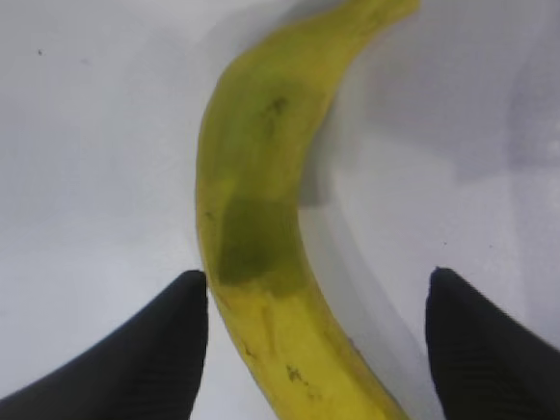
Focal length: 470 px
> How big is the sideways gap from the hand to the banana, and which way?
Left by 1.3 cm.
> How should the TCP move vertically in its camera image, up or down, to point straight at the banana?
Up.
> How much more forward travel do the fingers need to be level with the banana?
About 3.0 cm.
